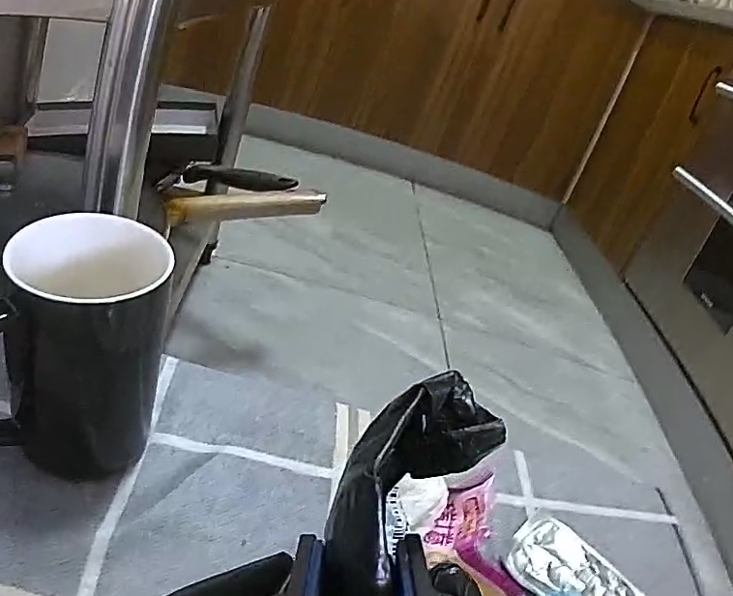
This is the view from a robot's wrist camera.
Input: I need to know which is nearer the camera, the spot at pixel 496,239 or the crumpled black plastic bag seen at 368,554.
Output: crumpled black plastic bag seen at 368,554
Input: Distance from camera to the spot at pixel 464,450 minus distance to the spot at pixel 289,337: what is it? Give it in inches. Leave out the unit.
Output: -27.7
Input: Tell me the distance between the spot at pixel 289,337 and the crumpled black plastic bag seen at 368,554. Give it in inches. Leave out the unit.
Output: 29.8
